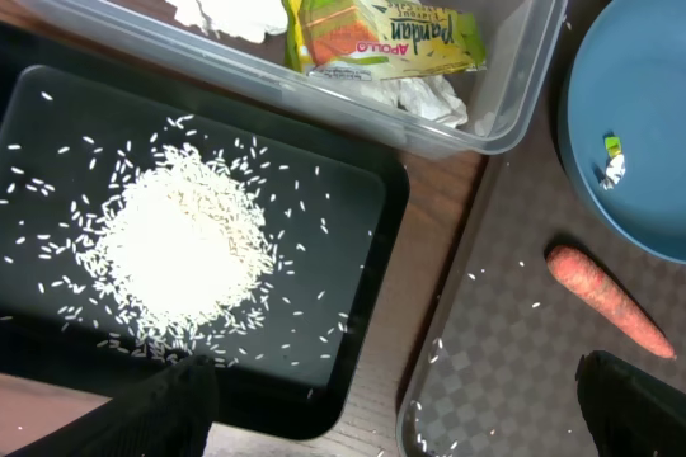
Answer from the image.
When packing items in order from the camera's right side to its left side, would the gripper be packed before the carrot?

No.

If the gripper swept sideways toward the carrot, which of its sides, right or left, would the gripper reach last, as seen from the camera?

Right.

